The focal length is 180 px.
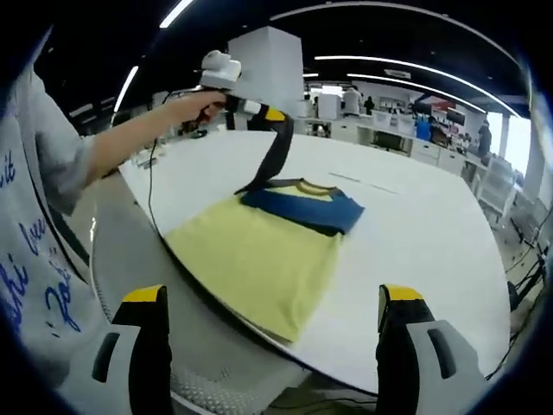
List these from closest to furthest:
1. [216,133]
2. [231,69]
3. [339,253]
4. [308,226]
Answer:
[231,69], [339,253], [308,226], [216,133]

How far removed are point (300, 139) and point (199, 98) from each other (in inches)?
39.60

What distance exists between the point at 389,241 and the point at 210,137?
159.6cm

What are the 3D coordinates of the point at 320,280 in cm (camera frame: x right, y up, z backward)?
(8.0, -12.1, -28.2)

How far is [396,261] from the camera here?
295mm

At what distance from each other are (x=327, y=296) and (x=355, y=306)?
50mm

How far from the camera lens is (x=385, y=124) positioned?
6.190 feet

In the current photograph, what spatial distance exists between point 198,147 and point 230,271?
3.834 ft

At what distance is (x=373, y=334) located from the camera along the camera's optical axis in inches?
7.40

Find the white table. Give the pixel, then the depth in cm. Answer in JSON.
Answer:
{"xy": [415, 251], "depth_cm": 30.6}

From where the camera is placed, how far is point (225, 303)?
0.835 feet

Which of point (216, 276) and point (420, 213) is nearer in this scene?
point (216, 276)

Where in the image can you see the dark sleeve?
(275, 156)

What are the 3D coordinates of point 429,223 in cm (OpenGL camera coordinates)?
(43.8, -4.3, -37.4)

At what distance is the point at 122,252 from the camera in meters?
0.35

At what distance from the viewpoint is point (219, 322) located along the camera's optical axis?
0.759ft

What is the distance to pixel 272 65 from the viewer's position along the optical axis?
2340mm

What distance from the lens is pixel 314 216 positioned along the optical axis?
0.43m

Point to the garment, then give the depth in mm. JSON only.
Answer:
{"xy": [259, 255], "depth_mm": 344}

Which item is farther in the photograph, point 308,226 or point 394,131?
point 394,131
